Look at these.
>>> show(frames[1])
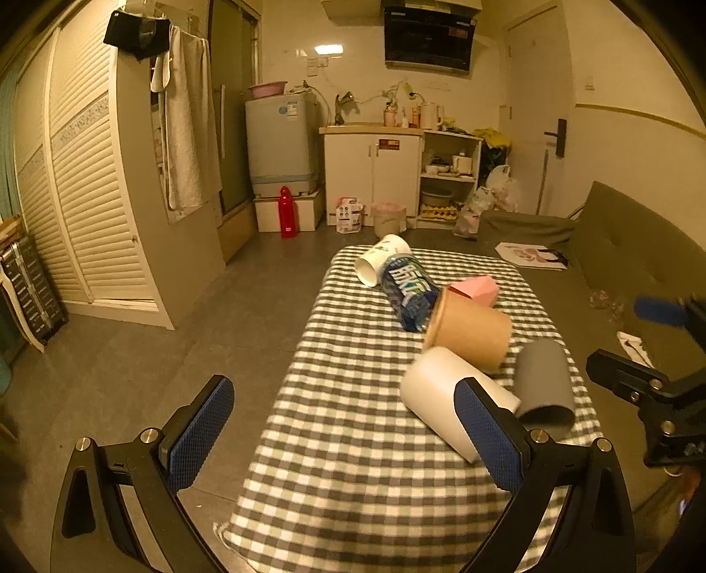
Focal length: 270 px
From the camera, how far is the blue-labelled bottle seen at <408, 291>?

13.1in

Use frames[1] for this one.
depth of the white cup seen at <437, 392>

8.3in

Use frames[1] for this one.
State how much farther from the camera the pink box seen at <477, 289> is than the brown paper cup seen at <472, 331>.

3.2in

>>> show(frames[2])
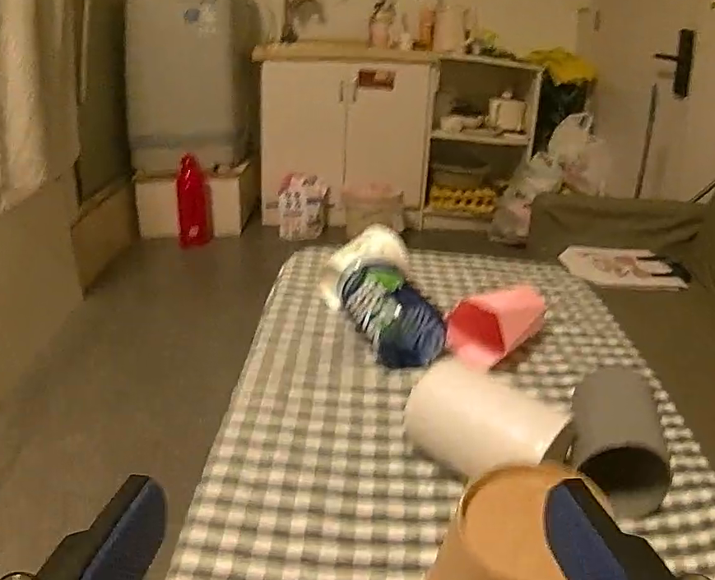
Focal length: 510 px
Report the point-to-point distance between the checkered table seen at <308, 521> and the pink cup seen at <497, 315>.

9.3in

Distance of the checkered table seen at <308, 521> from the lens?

11.4in

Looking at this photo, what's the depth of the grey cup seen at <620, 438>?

10.7in

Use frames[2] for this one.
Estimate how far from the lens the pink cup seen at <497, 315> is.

16.7in

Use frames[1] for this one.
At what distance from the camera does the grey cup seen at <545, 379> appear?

7.9in

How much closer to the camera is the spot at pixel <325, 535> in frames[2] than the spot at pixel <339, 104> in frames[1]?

61.7in

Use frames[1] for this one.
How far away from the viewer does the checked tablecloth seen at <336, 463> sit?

8.4in

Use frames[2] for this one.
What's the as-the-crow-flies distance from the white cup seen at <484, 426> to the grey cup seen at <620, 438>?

3.4in

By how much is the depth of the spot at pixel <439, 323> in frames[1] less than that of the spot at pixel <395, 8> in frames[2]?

76.4in

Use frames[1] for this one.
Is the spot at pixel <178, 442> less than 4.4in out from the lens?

yep

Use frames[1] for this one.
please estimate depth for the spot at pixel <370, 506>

7.0in

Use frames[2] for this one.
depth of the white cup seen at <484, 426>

11.5in

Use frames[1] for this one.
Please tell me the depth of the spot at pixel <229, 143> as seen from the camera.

59.3in

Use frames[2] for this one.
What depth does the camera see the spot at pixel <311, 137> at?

82.6in

